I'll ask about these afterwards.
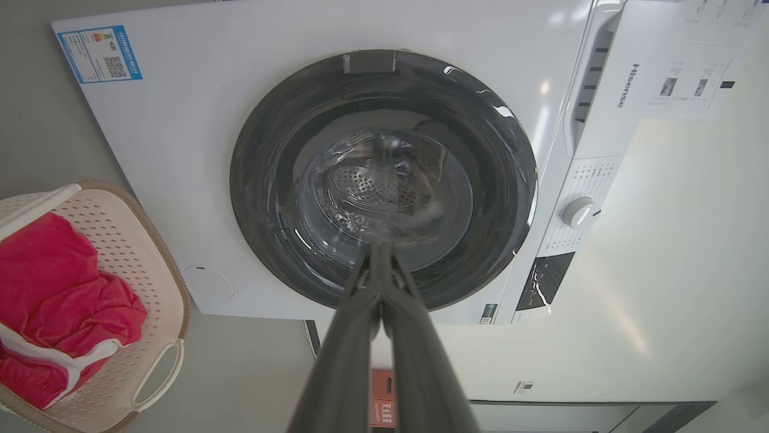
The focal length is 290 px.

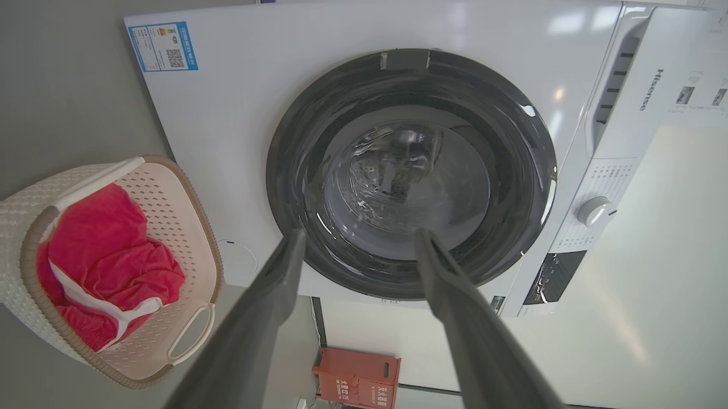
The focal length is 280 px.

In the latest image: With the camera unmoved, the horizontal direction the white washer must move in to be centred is left.
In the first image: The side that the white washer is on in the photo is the left.
